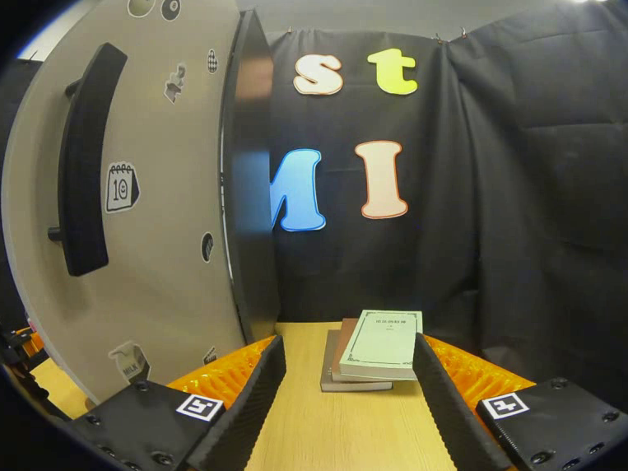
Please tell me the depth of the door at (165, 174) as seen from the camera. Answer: approx. 9.2 in
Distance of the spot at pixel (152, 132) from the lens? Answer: approx. 7.8 in
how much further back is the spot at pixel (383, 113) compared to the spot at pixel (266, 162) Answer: approx. 6.0 in
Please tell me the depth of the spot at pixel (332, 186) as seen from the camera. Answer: approx. 32.2 in
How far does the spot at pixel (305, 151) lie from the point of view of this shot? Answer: approx. 31.8 in
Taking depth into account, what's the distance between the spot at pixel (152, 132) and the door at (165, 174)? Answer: approx. 2.1 in
